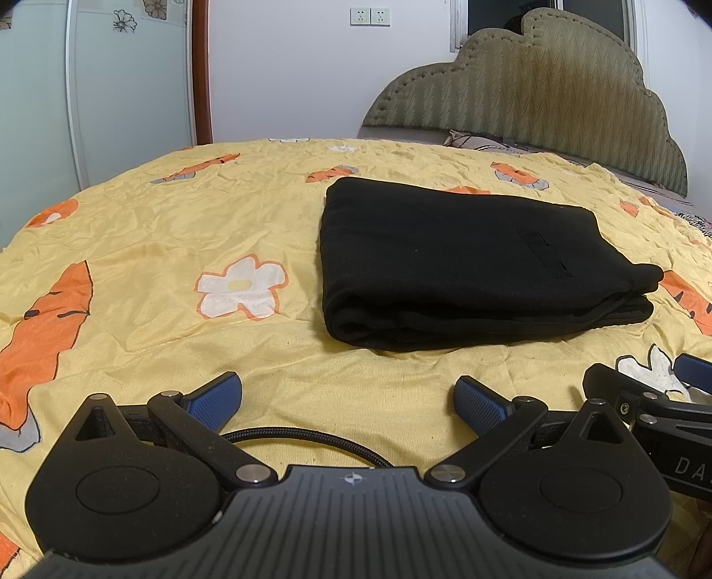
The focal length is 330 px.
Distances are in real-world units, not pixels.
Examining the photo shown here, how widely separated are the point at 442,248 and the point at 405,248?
1.04 inches

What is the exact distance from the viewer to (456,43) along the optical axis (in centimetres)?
107.7

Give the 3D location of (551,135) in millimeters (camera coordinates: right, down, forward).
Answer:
(928, -759, 1207)

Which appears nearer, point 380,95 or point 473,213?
point 473,213

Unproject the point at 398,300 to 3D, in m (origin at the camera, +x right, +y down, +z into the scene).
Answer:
(0.021, 0.001, 0.147)

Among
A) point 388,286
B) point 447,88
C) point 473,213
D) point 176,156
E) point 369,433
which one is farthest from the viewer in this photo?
point 447,88

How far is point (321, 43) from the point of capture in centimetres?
110.1

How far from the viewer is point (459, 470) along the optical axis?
6.1 centimetres

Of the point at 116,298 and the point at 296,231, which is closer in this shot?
the point at 116,298

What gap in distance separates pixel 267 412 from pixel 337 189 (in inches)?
9.18

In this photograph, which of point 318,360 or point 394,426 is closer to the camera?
point 394,426

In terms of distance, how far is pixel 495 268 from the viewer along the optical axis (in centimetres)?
19.3

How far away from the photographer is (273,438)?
0.12 metres

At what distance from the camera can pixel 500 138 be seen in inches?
49.38

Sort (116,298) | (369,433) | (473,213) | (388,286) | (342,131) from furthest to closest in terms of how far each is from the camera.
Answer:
(342,131) → (473,213) → (116,298) → (388,286) → (369,433)

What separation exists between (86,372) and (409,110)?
4.690ft

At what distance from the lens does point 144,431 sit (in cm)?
8.1

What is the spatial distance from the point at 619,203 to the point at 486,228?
0.48 metres

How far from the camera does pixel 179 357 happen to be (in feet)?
0.47

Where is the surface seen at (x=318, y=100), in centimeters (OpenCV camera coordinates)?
(-14.6, -85.4, 125.2)

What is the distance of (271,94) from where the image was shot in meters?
1.24

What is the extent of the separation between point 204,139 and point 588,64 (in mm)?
1866

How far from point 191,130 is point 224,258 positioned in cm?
139.2
